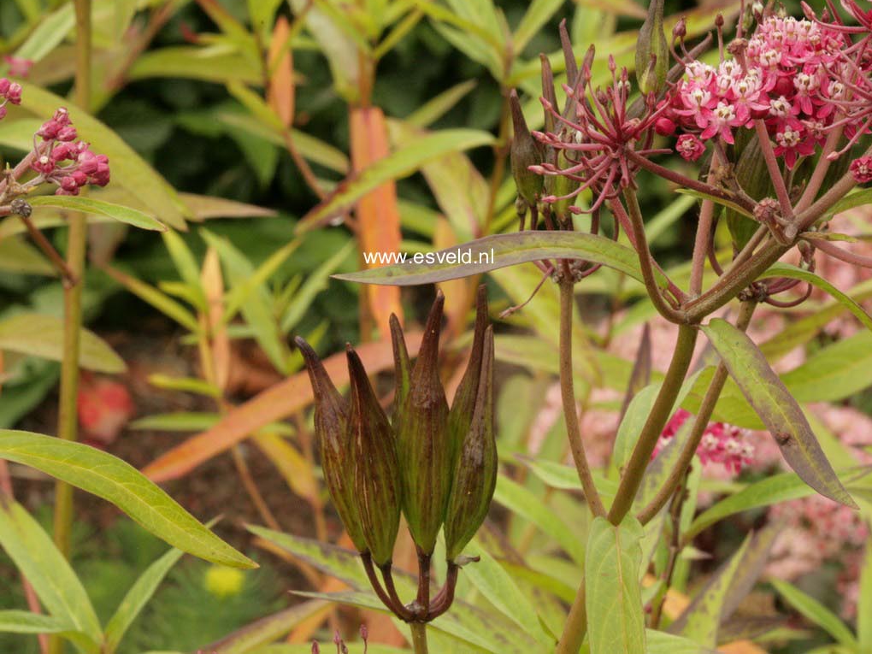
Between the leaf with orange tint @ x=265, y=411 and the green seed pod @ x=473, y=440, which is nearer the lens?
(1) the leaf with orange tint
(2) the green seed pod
2
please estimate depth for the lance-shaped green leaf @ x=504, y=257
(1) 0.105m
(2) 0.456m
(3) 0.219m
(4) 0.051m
2
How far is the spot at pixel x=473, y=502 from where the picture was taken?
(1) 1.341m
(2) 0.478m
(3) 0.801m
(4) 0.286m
2
